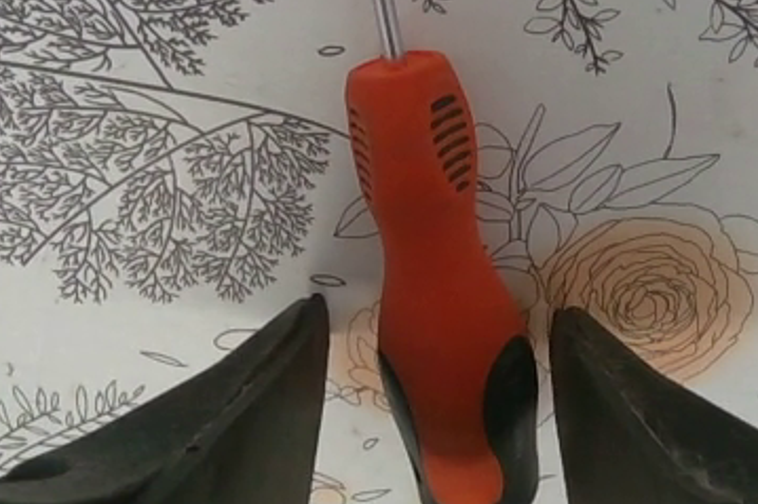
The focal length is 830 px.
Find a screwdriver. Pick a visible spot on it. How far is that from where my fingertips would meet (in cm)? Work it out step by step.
Where the fingertips would meet: at (435, 322), depth ≈ 14.9 cm
Screwdriver: at (440, 285), depth ≈ 12.6 cm
Forward = object depth - fingertip depth = 12.6 - 14.9 = -2.3 cm
Right of the fingertips ≈ 0.1 cm
Down from the fingertips ≈ -0.9 cm
Straight-line distance = sqrt(forward^2 + right^2 + down^2) = sqrt((-2.3)^2 + 0.1^2 + (-0.9)^2) = 2.5 cm
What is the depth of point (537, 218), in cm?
14.0
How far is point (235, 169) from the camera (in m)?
0.14
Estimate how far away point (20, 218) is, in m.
0.14
